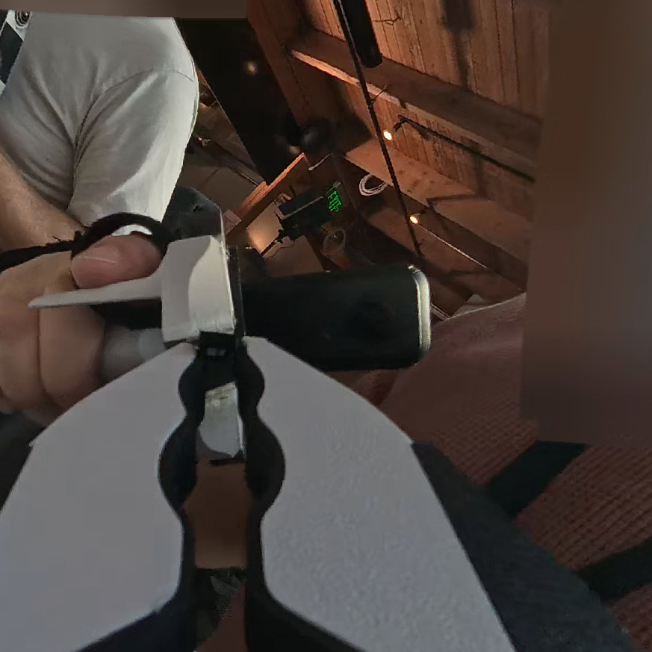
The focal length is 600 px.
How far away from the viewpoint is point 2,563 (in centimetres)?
6.6

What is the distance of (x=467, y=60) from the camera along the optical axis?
458.5cm

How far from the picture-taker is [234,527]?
37.7 cm

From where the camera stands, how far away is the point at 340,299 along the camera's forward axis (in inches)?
10.64

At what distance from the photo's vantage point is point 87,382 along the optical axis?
0.677 feet

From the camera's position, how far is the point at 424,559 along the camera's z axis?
76mm

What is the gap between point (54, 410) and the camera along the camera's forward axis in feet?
0.70

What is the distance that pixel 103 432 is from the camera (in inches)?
3.57

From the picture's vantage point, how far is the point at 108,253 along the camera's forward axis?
0.18 metres

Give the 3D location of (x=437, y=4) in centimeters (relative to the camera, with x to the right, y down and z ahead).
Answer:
(66.9, -209.3, 442.1)

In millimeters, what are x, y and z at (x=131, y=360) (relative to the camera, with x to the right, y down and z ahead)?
(-73, 13, 212)

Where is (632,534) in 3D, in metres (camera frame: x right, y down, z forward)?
(0.094, 0.068, 0.203)
